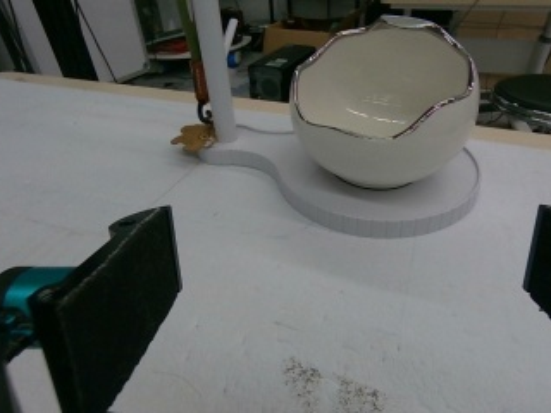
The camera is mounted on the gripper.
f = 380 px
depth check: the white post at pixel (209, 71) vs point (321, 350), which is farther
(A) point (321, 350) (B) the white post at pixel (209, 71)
B
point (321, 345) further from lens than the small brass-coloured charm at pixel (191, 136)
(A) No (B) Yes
A
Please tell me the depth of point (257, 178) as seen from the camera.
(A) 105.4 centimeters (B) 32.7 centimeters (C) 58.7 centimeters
B
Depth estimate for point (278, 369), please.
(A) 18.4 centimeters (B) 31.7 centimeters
A
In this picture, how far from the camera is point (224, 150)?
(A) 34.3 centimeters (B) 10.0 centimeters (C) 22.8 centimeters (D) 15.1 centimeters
A
